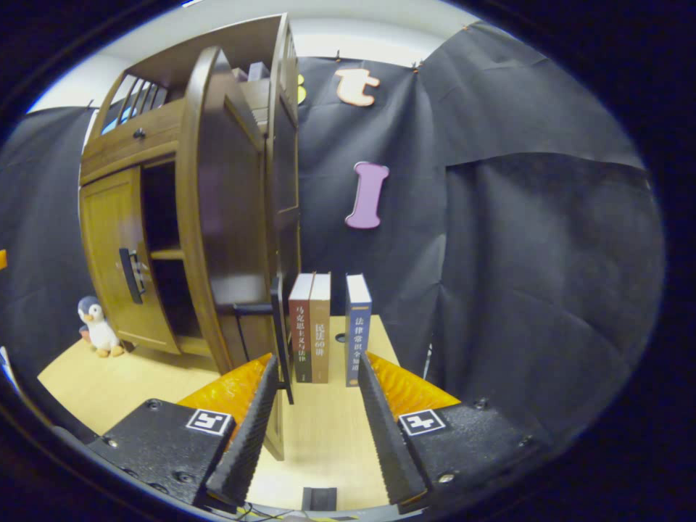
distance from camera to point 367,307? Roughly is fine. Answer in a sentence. Point 367,307 sits about 402 millimetres away.
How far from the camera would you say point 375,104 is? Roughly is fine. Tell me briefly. Approximately 831 millimetres.
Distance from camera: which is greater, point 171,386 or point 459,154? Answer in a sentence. Point 459,154 is further.
